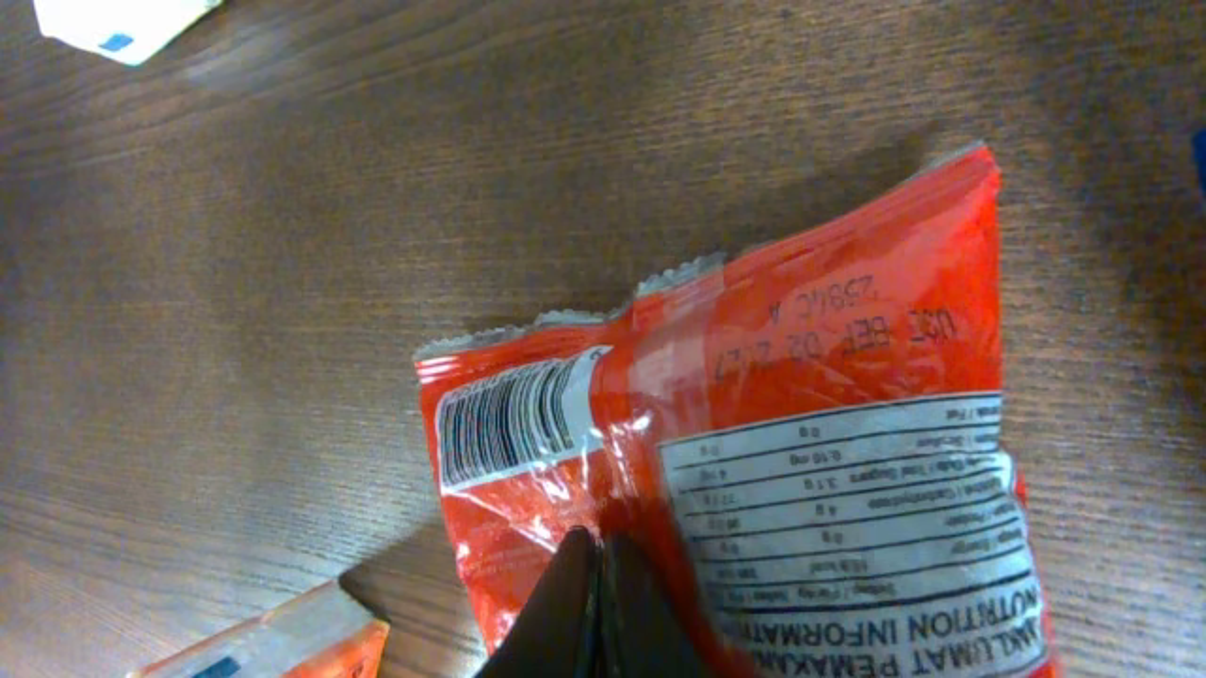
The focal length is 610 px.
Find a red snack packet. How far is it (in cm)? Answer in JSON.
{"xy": [750, 422], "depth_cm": 8.0}
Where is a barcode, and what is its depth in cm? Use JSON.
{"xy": [513, 420], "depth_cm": 10.6}
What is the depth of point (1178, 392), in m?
0.079
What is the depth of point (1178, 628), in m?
0.081
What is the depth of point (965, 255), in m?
0.076
